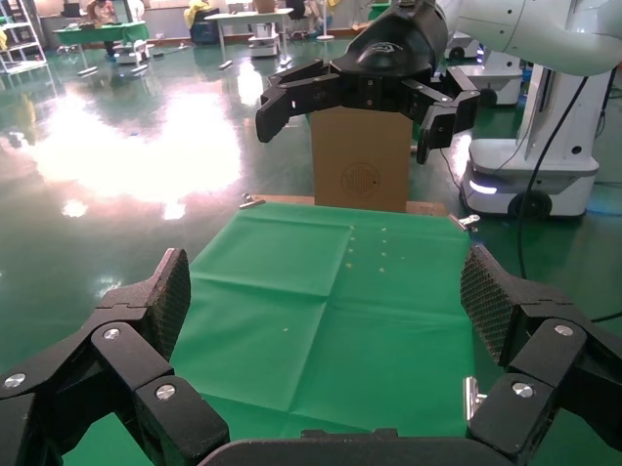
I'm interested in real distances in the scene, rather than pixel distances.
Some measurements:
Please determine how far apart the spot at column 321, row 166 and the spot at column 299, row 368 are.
104.0 cm.

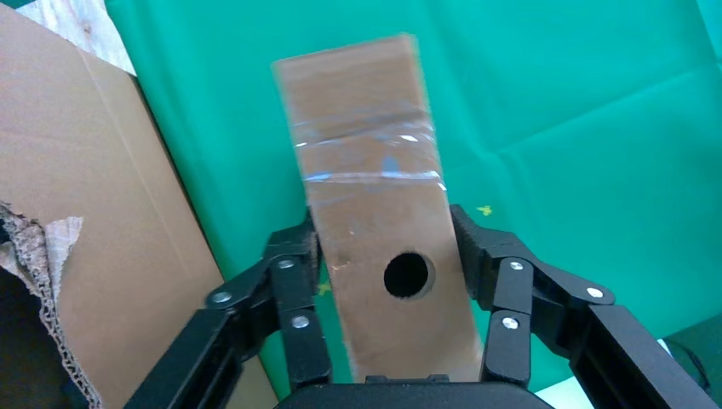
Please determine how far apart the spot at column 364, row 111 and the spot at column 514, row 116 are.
27.5 cm.

